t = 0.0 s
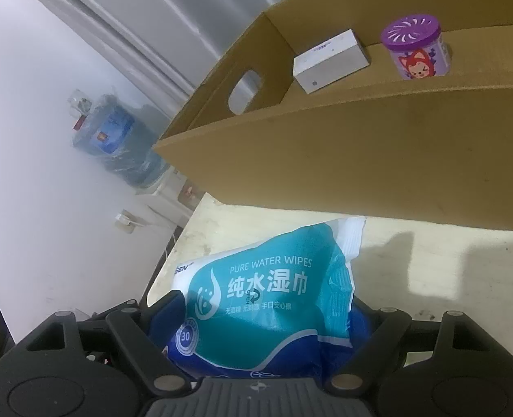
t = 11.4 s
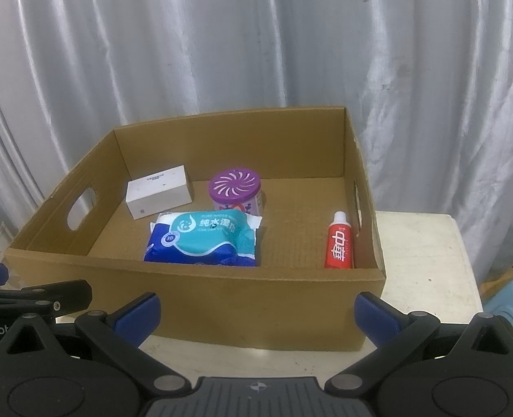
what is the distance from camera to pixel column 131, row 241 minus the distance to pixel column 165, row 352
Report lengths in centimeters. Around 13.1 centimetres.
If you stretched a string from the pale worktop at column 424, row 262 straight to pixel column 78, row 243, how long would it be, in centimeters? Around 44.8 centimetres.
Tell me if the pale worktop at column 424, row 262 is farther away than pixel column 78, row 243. No.
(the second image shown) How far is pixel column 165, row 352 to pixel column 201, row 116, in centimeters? Around 31.2 centimetres.
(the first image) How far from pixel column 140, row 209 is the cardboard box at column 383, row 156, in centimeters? Around 133.0 centimetres.
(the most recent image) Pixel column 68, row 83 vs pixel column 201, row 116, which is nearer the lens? Pixel column 201, row 116.
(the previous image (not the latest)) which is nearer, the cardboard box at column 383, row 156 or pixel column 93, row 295 The cardboard box at column 383, row 156.
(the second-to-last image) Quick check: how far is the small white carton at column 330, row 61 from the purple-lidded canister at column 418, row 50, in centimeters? Around 13.4 centimetres.
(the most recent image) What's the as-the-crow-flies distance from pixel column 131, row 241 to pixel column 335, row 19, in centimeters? Around 46.1 centimetres.
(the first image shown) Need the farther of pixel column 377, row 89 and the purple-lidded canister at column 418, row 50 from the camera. The purple-lidded canister at column 418, row 50.
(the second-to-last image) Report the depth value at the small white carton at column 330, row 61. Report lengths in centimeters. Around 34.2 centimetres.
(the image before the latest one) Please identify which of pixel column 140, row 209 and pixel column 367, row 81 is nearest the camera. Pixel column 367, row 81.
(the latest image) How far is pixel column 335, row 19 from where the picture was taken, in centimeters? Around 41.9 centimetres.
